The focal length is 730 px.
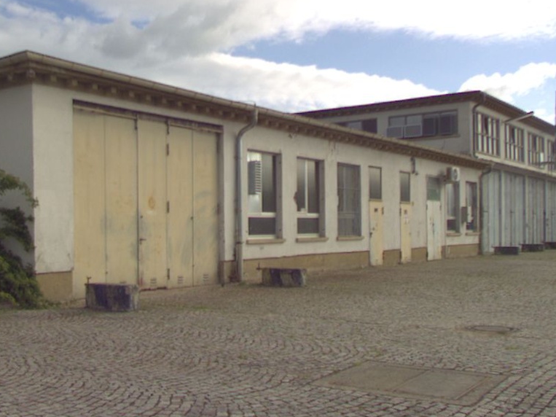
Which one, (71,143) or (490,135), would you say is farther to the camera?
(490,135)

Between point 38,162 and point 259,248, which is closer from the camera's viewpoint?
point 38,162

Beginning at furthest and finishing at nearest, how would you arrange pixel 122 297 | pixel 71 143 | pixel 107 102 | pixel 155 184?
1. pixel 155 184
2. pixel 107 102
3. pixel 71 143
4. pixel 122 297

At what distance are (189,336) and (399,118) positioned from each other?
29043 mm

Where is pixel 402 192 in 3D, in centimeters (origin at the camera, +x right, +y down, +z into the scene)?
(447, -57, 2756)

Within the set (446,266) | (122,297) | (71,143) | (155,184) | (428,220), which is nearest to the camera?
(122,297)

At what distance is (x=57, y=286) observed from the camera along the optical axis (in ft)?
41.6

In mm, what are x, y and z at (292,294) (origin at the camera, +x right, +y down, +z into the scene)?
(274, 1742, 15352)

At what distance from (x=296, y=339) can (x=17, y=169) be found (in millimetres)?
6292

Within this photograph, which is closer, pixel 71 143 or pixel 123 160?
pixel 71 143

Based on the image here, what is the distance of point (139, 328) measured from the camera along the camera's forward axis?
32.8 ft

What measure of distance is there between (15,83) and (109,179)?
8.95ft

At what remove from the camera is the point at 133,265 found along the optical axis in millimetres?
14655

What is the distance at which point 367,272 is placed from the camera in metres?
22.5

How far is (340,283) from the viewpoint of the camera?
717 inches

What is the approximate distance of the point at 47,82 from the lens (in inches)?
488

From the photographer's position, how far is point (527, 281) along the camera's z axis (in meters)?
20.4

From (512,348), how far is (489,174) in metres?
26.8

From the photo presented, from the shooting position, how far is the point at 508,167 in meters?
38.6

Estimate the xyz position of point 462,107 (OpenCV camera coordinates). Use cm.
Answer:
(837, -453, 3521)

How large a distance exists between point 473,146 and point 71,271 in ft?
84.6

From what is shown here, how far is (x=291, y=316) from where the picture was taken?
11.8 metres

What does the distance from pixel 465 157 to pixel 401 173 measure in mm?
5396
